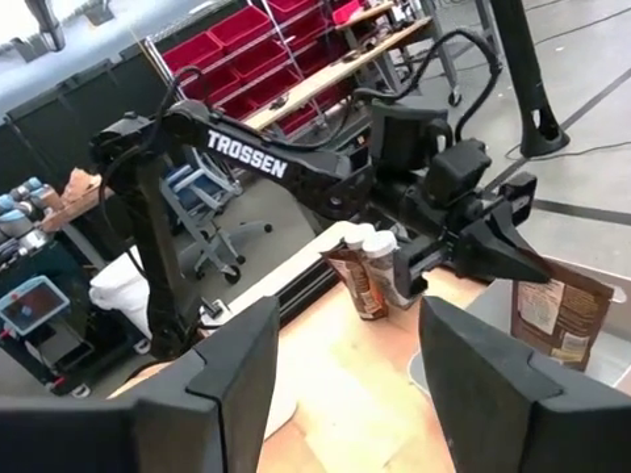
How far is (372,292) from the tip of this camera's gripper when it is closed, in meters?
0.483

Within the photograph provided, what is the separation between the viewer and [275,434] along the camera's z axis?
0.524 metres

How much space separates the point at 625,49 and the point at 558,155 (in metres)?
1.334

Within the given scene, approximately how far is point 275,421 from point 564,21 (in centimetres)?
463.7

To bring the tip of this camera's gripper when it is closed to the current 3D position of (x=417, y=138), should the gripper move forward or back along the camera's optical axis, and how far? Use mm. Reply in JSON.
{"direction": "forward", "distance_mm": 320}

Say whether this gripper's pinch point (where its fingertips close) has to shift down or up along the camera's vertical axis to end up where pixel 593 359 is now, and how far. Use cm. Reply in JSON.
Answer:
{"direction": "down", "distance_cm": 9.9}

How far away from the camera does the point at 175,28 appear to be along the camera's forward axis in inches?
145.69

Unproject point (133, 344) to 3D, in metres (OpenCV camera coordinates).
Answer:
(-1.075, 0.641, 2.481)

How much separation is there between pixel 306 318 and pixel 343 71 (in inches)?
115.18

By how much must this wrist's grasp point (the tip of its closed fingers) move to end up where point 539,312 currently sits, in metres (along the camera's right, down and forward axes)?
(0.190, 0.048, 0.270)

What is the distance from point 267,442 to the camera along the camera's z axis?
0.518m

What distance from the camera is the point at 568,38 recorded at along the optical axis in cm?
357.9

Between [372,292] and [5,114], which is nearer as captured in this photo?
[372,292]

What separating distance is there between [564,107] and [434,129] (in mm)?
2763

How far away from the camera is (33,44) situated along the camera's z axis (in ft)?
12.133

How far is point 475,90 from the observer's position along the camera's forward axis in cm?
361.0

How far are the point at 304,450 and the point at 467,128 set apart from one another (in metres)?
3.034

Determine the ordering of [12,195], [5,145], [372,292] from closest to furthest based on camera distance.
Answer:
[372,292] → [12,195] → [5,145]

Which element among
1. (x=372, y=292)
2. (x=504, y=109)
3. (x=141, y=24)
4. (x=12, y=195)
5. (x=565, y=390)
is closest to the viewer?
(x=565, y=390)

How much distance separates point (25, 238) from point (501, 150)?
2.720 m

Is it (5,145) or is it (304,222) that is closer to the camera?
(304,222)

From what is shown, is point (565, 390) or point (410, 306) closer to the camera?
point (565, 390)

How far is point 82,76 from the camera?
353.0 centimetres

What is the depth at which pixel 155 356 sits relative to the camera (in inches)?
24.08

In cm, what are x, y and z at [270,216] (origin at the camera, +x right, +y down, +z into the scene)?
(-35.2, -15.6, 328.6)

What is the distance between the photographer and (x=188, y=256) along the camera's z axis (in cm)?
300.0

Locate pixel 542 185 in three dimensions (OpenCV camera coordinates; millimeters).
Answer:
(1118, -249, 2113)
